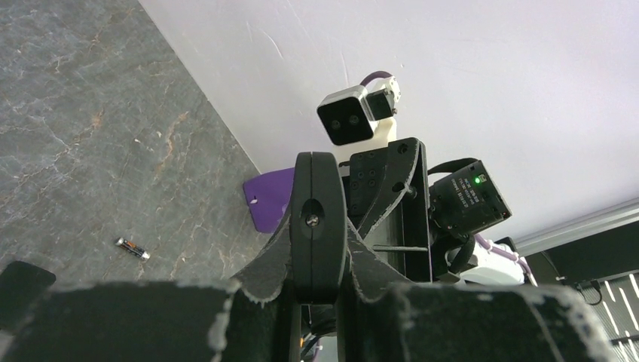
which one is more distant the loose battery seen at (132, 248) or the point at (250, 134) Answer: point at (250, 134)
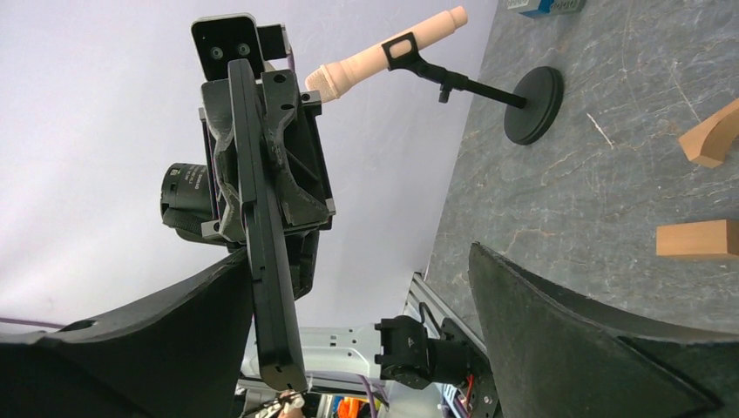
which one is more distant the remote control seen at (262, 236) or the point at (105, 39) Answer: point at (105, 39)
